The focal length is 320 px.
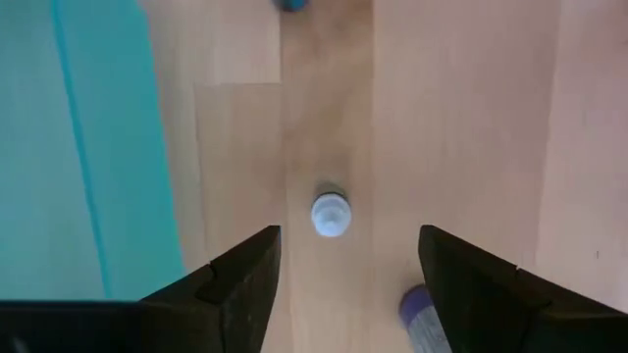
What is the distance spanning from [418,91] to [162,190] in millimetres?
148

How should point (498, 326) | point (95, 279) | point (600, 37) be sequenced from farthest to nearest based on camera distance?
1. point (95, 279)
2. point (600, 37)
3. point (498, 326)

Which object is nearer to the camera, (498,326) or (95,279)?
(498,326)

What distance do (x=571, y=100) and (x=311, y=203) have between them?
14.7 cm

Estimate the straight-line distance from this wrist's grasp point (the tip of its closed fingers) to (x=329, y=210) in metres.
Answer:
0.027

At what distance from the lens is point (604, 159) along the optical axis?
0.555 feet

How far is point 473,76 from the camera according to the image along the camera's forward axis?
0.163m

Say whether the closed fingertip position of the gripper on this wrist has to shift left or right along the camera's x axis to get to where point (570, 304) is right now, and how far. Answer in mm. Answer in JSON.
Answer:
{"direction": "right", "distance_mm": 36}

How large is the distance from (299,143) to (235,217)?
0.179ft

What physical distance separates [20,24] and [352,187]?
0.623 feet

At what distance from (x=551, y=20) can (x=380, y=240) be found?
0.143 m

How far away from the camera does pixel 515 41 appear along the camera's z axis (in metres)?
0.160

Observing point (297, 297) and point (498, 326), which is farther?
point (297, 297)

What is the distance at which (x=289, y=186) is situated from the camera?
174mm

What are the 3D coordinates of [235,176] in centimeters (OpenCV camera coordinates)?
(-4.4, -0.2, 17.3)

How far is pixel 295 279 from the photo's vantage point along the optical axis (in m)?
0.182

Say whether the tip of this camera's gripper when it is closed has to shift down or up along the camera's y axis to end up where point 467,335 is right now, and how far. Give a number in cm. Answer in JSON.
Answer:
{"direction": "down", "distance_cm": 1.7}

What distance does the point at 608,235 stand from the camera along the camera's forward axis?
176mm

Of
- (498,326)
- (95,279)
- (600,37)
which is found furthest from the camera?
(95,279)

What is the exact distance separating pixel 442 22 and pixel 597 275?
0.548 ft

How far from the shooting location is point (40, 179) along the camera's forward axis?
0.570 feet

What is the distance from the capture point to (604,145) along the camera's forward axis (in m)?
0.168

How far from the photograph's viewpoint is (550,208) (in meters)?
0.174

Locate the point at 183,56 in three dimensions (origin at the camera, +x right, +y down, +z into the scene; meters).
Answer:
(-0.069, -0.064, 0.163)

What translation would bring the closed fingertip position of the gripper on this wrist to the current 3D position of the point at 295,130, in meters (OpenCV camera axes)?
(-0.021, -0.045, 0.059)

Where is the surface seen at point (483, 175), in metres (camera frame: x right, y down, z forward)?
(0.090, -0.002, 0.171)

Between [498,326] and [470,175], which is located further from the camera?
[470,175]
